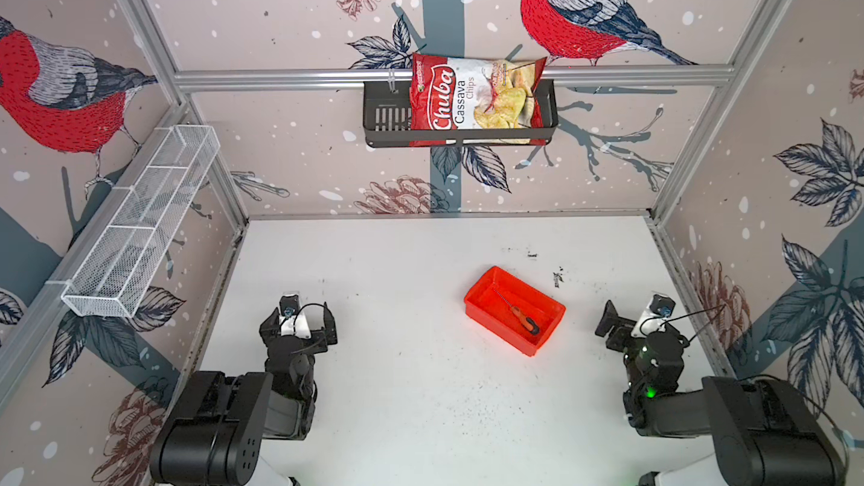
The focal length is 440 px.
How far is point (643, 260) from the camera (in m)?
1.138
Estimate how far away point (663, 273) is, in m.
1.115
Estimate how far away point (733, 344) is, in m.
0.985
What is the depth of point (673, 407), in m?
0.635
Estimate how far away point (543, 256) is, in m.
1.143
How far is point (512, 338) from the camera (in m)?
0.926
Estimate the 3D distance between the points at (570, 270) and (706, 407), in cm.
60.6
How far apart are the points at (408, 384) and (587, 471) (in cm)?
37.6
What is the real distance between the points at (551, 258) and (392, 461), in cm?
62.7
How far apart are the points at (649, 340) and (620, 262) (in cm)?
44.8
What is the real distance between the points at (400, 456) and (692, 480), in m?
0.482
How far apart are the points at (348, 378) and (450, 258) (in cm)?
39.4
